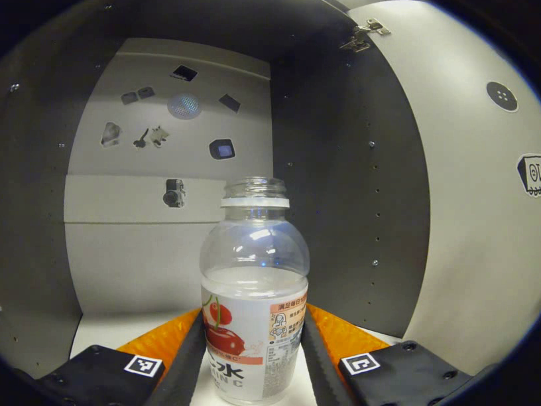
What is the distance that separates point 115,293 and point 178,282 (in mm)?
101

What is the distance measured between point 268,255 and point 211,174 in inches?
9.96

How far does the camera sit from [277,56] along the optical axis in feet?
1.274

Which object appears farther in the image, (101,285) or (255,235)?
(101,285)

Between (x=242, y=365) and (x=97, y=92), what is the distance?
0.424 metres

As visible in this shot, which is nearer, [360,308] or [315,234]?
[360,308]

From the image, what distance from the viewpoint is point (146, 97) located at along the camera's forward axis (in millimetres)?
264

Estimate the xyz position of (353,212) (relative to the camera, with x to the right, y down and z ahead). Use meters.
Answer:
(0.104, 0.013, 0.249)

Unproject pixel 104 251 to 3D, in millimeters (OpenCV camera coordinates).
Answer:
(-222, 71, 213)

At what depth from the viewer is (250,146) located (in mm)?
364

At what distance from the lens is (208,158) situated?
1.037 ft

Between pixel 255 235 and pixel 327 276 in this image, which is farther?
pixel 327 276

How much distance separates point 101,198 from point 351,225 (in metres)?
0.331

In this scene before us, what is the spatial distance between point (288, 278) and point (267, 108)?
0.405 m

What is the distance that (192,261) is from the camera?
0.930 feet

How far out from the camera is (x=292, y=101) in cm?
35.1

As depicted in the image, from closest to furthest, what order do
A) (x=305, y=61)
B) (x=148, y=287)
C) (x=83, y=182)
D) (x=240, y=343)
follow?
(x=240, y=343) → (x=83, y=182) → (x=148, y=287) → (x=305, y=61)

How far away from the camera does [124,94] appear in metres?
0.241

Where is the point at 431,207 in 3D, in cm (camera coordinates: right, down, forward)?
(16.0, 0.2, 16.5)

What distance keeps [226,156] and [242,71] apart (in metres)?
0.244

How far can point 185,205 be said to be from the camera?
284mm

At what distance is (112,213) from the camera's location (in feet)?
0.735

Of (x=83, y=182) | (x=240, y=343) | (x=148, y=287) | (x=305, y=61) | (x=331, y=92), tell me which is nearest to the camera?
(x=240, y=343)
